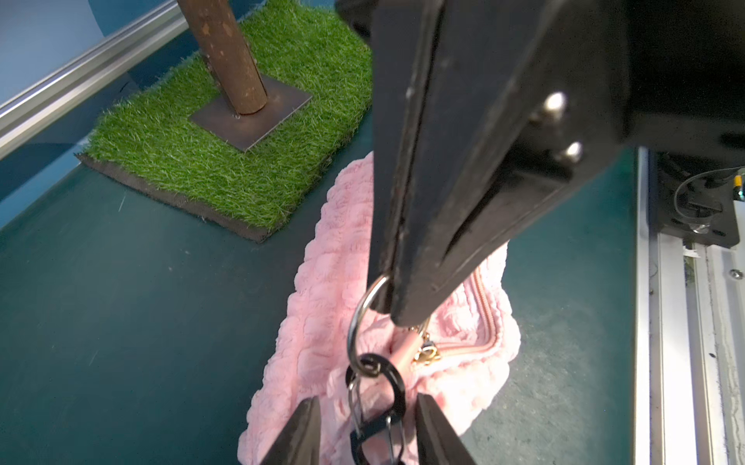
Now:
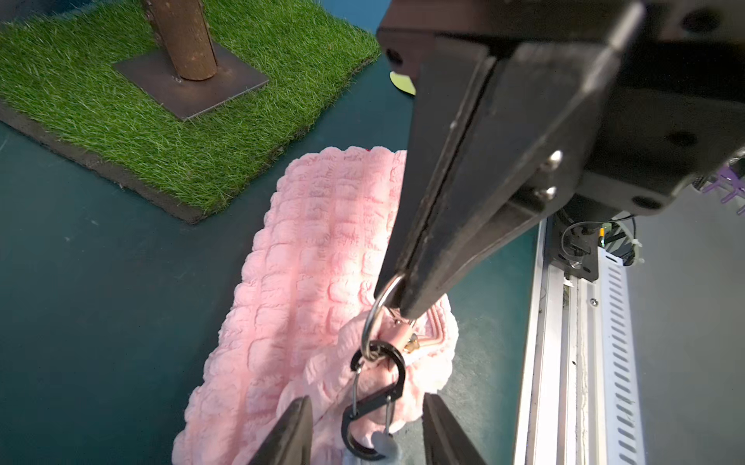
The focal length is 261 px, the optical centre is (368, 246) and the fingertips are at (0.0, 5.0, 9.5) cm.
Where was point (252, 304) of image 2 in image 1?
[301, 313]
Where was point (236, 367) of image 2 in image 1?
[287, 374]
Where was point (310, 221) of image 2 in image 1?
[355, 228]
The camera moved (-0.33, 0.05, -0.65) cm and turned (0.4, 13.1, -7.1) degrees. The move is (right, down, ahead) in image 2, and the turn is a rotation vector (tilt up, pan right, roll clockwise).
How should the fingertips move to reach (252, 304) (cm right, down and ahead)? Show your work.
In image 1: (301, 313)
Lens distortion: small, but non-square pixels can throw off triangulation
Estimated depth ~ 18.7 cm
Right of the camera ~ -8.3 cm
Down from the camera ~ 3.9 cm
From the fingertips = (right, down, depth) - fingertips = (-8.3, 3.9, 18.7) - (0.0, 5.0, 9.5) = (-8.3, -1.1, 9.2) cm
Is that point where the fingertips would close? no
